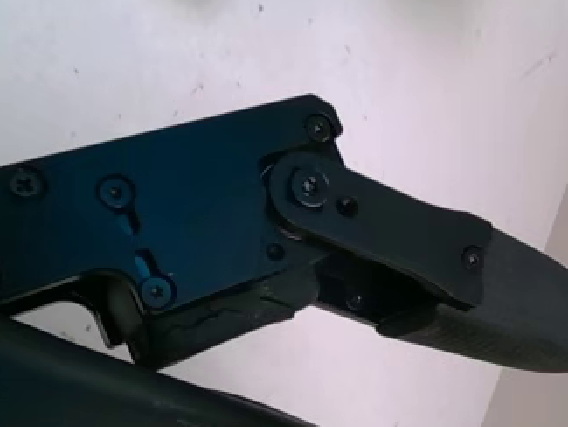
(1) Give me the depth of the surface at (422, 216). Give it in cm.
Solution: 9.7
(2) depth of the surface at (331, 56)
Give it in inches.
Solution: 13.7
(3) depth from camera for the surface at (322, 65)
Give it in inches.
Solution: 13.6
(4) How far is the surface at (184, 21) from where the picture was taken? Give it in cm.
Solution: 26.8
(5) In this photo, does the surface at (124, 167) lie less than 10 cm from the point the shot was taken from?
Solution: Yep
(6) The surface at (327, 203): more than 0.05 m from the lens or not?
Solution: Yep
